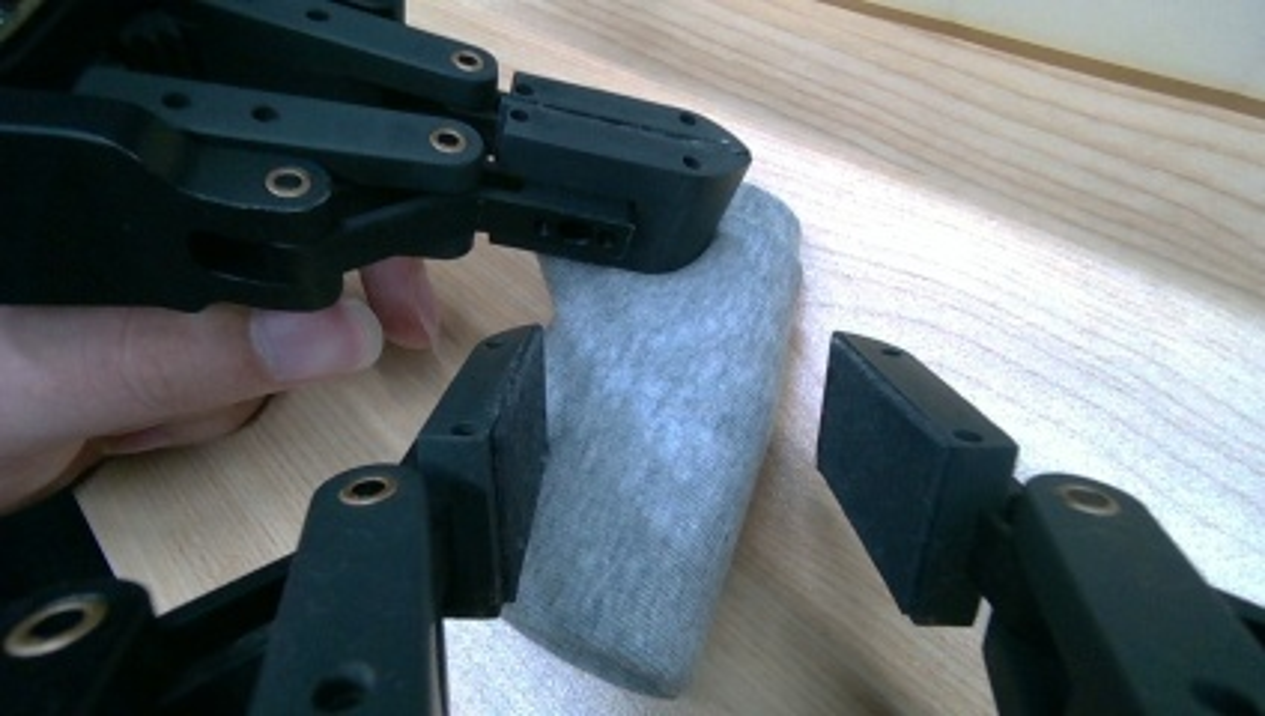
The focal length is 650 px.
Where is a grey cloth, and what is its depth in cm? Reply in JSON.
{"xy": [666, 344], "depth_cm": 10.7}
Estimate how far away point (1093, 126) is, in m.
0.133
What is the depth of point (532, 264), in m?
0.158
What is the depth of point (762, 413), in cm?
10.4
